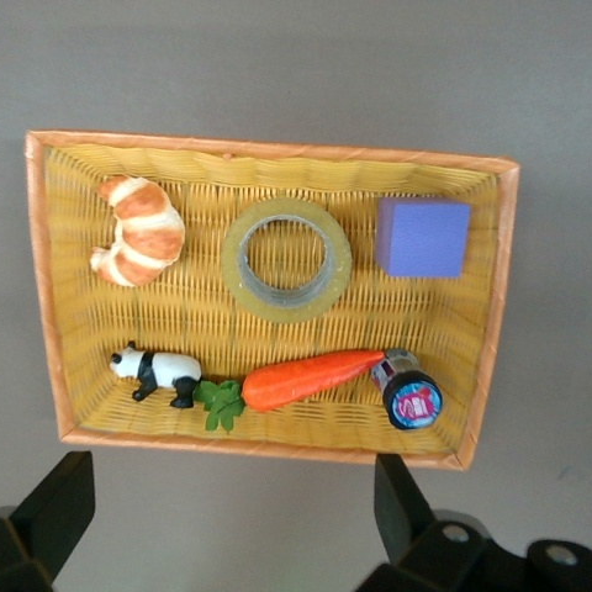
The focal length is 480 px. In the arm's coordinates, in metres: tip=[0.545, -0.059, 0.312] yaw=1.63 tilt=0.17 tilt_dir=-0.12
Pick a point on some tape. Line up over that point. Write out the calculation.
Tape: pixel (275, 305)
Going straight down, the gripper lands at: (261, 295)
Offset right in the image ≈ 0.013 m
Offset up in the image ≈ -0.009 m
Image right, in the arm's axes = (cos(yaw), sin(yaw)) = (cos(1.63), sin(1.63)) = (-0.059, 0.998)
Image up, in the arm's axes = (-sin(yaw), cos(yaw)) = (-0.998, -0.059)
Move = offset right · image right + offset up · image up = 0.013 · (-0.059, 0.998) + (-0.009) · (-0.998, -0.059) = (0.008, 0.014) m
Target = tip + move = (0.545, -0.059) + (0.008, 0.014) = (0.553, -0.045) m
Length of the move = √(0.008² + 0.014²) = 0.016 m
Lined up already (within 0.02 m)? 0.016 < 0.02, so yes
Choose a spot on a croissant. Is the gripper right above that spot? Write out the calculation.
Croissant: pixel (149, 228)
Going straight down, the gripper lands at: (261, 295)
Offset right in the image ≈ -0.093 m
Offset up in the image ≈ 0.062 m
Image right, in the arm's axes = (cos(yaw), sin(yaw)) = (cos(1.63), sin(1.63)) = (-0.059, 0.998)
Image up, in the arm's axes = (-sin(yaw), cos(yaw)) = (-0.998, -0.059)
Move = offset right · image right + offset up · image up = -0.093 · (-0.059, 0.998) + 0.062 · (-0.998, -0.059) = (-0.056, -0.096) m
Target = tip + move = (0.545, -0.059) + (-0.056, -0.096) = (0.489, -0.155) m
Length of the move = √((-0.056)² + (-0.096)²) = 0.111 m
Lined up (within 0.02 m)? 0.111 ≥ 0.02, so no
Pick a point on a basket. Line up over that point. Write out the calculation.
Basket: pixel (445, 320)
Going straight down, the gripper lands at: (261, 295)
Offset right in the image ≈ 0.175 m
Offset up in the image ≈ -0.035 m
Image right, in the arm's axes = (cos(yaw), sin(yaw)) = (cos(1.63), sin(1.63)) = (-0.059, 0.998)
Image up, in the arm's axes = (-sin(yaw), cos(yaw)) = (-0.998, -0.059)
Move = offset right · image right + offset up · image up = 0.175 · (-0.059, 0.998) + (-0.035) · (-0.998, -0.059) = (0.025, 0.177) m
Target = tip + move = (0.545, -0.059) + (0.025, 0.177) = (0.570, 0.118) m
Length of the move = √(0.025² + 0.177²) = 0.179 m
Lined up already (within 0.02 m)? 0.179 ≥ 0.02, so no
